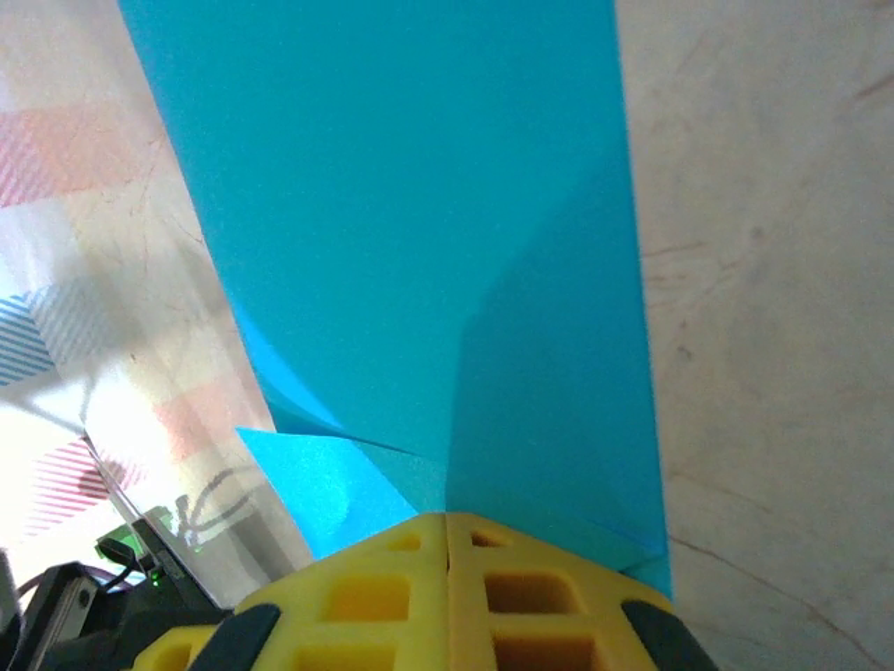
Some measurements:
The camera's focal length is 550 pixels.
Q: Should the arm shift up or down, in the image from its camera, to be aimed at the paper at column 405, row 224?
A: Up.
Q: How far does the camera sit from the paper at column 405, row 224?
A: 7 cm.
